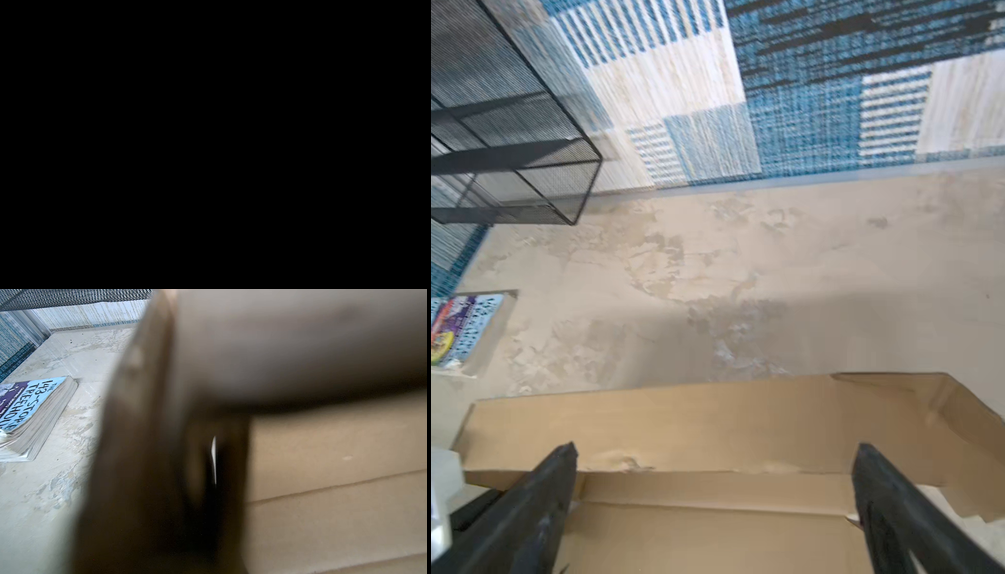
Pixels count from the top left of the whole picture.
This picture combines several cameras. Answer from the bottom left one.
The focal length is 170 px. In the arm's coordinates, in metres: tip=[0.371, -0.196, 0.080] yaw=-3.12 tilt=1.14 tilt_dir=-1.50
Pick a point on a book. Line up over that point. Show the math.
Book: pixel (17, 417)
Spot straight below the gripper: (219, 537)
Gap right in the image ≈ -0.254 m
Gap up in the image ≈ 0.125 m
Image right, in the arm's axes = (cos(yaw), sin(yaw)) = (cos(-3.12), sin(-3.12)) = (-1.000, -0.022)
Image up, in the arm's axes = (-sin(yaw), cos(yaw)) = (0.022, -1.000)
Move = gap right · image right + gap up · image up = -0.254 · (-1.000, -0.022) + 0.125 · (0.022, -1.000) = (0.257, -0.119) m
Goal = tip + move = (0.371, -0.196) + (0.257, -0.119) = (0.628, -0.315) m
Distance to move = √(0.257² + (-0.119)²) = 0.283 m
Lined up before moving (within 0.02 m)? 0.283 ≥ 0.02, so no
